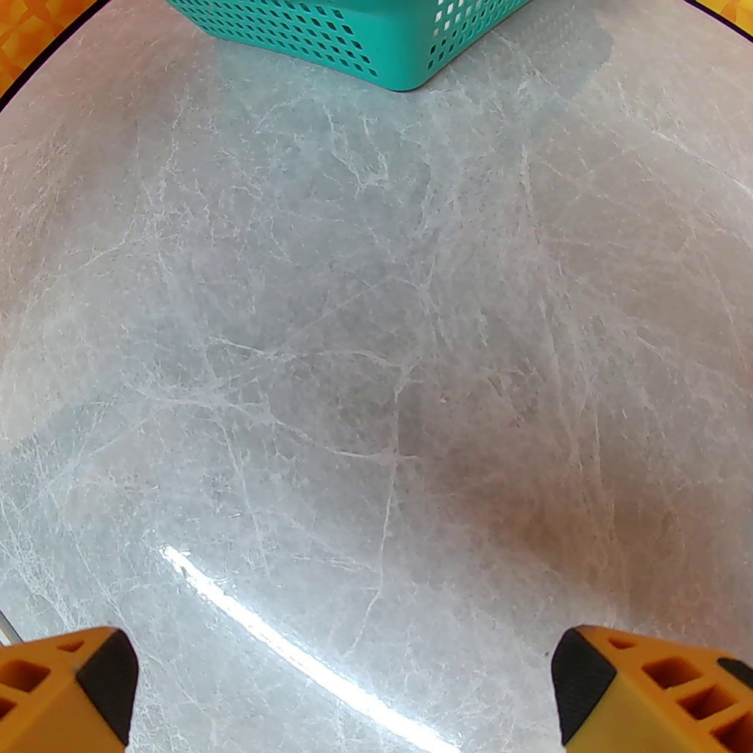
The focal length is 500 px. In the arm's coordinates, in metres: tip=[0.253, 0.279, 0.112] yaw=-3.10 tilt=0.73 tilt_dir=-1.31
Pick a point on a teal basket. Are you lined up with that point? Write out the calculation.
Teal basket: at (395, 45)
Spot straight below the gripper: (390, 583)
Gap right in the picture ~ 0.020 m
Gap up in the picture ~ 0.238 m
Picture right, in the arm's axes = (cos(yaw), sin(yaw)) = (cos(-3.10), sin(-3.10)) = (-0.999, -0.042)
Picture up, in the arm's axes = (-sin(yaw), cos(yaw)) = (0.042, -0.999)
Move = gap right * picture right + gap up * picture up = 0.020 * (-0.999, -0.042) + 0.238 * (0.042, -0.999) = (-0.010, -0.239) m
New position = tip + move = (0.253, 0.279) + (-0.010, -0.239) = (0.243, 0.040) m
Length of the move = sqrt((-0.010)**2 + (-0.239)**2) = 0.239 m
Lined up (within 0.02 m)? 0.239 >= 0.02, so no
